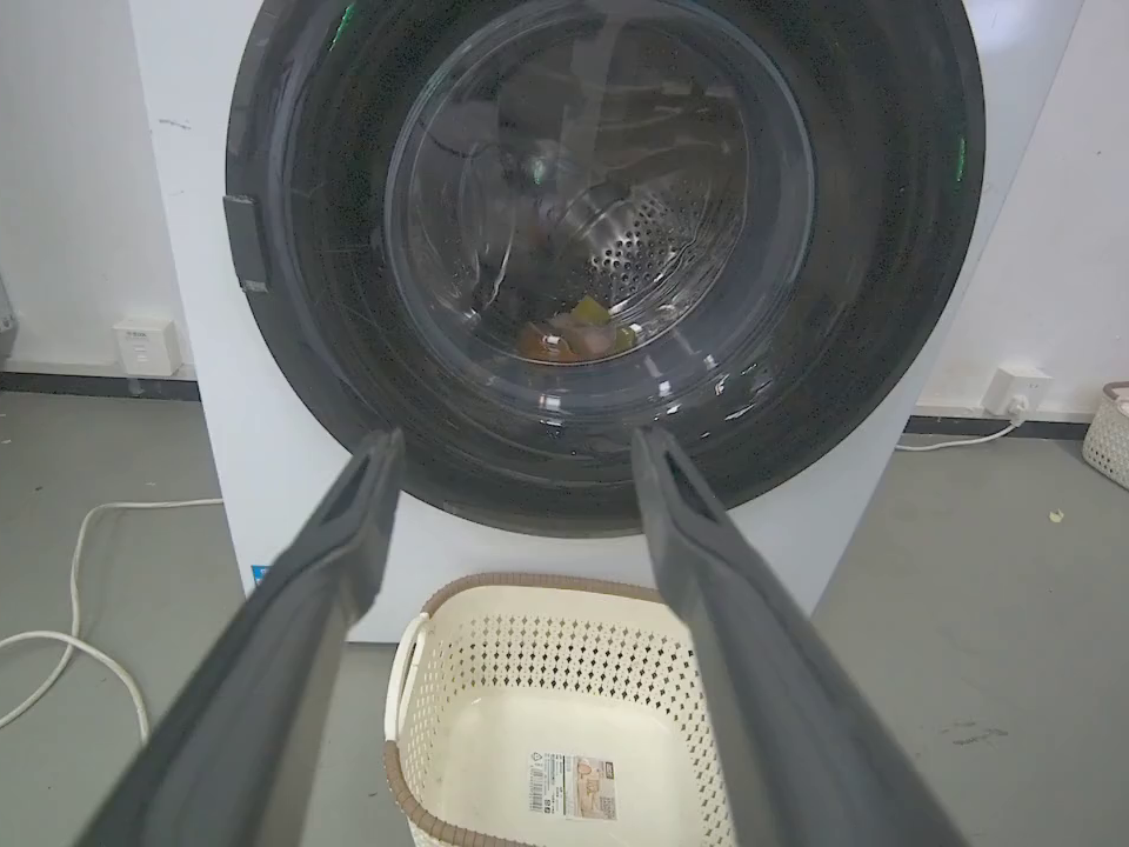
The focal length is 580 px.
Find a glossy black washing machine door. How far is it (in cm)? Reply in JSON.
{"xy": [315, 293], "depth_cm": 40.6}
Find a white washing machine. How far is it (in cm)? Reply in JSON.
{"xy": [246, 471], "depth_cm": 50.9}
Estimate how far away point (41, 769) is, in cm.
51.9
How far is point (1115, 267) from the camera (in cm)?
102.4
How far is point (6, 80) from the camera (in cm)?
81.4
